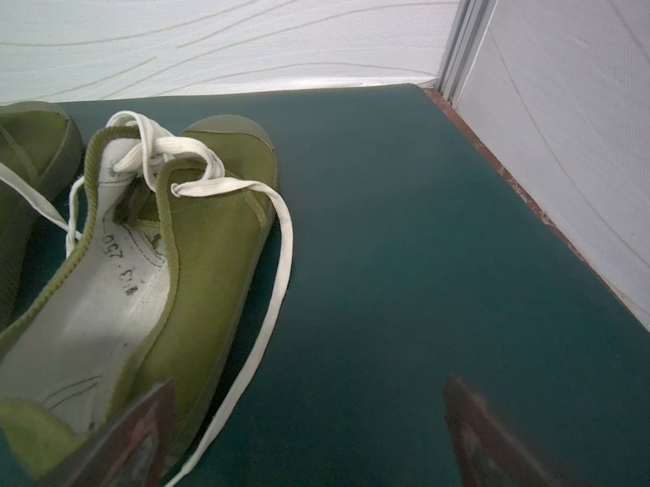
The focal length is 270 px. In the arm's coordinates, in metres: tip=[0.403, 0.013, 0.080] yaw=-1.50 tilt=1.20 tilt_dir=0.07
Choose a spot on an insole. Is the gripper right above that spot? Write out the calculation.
Insole: at (98, 291)
Spot straight below the gripper: (300, 436)
Offset right in the picture ~ -0.113 m
Offset up in the picture ~ 0.055 m
Picture right, in the arm's axes = (cos(yaw), sin(yaw)) = (cos(-1.50), sin(-1.50)) = (0.071, -0.997)
Picture up, in the arm's axes = (-sin(yaw), cos(yaw)) = (0.997, 0.071)
Move = offset right * picture right + offset up * picture up = -0.113 * (0.071, -0.997) + 0.055 * (0.997, 0.071) = (0.047, 0.117) m
Goal = tip + move = (0.403, 0.013) + (0.047, 0.117) = (0.450, 0.130) m
Distance to move = sqrt(0.047**2 + 0.117**2) = 0.126 m
Lined up (within 0.02 m)? 0.126 >= 0.02, so no
